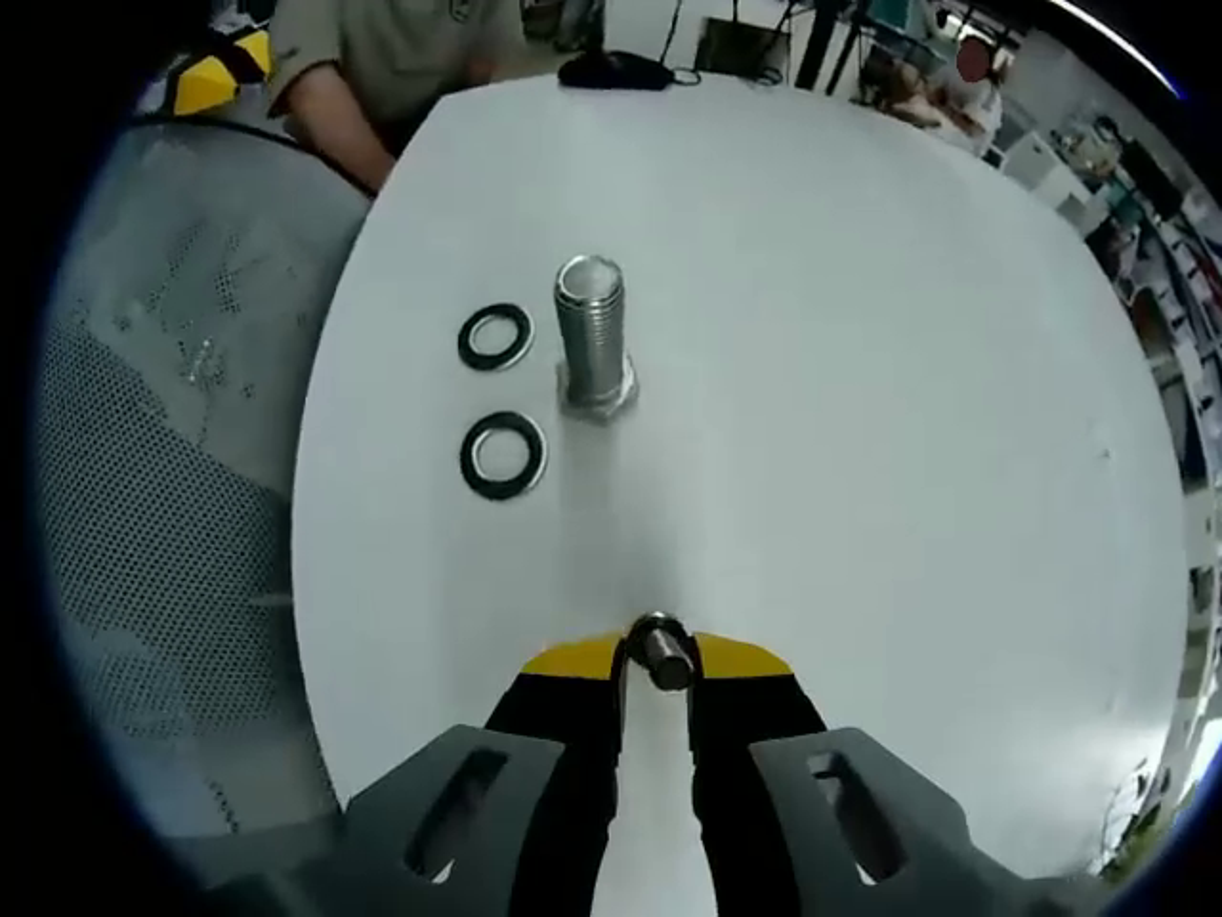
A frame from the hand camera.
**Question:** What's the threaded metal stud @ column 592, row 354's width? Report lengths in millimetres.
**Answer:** 18 mm

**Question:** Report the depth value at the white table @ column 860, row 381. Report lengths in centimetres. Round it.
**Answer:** 17 cm

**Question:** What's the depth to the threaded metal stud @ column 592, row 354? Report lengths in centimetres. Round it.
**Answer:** 12 cm

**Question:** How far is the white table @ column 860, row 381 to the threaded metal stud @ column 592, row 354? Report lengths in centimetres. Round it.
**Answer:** 13 cm

